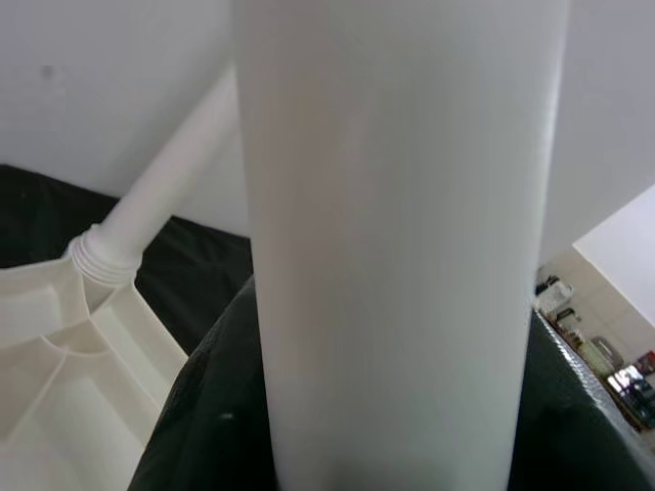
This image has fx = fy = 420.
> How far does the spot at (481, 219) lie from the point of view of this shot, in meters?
0.056 m
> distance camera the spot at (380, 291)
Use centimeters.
5.7 cm
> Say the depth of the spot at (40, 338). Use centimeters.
32.8 cm
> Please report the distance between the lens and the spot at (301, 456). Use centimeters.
6.0 cm
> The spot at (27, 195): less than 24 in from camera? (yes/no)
Yes
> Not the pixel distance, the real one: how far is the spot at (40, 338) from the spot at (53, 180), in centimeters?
21.7 cm
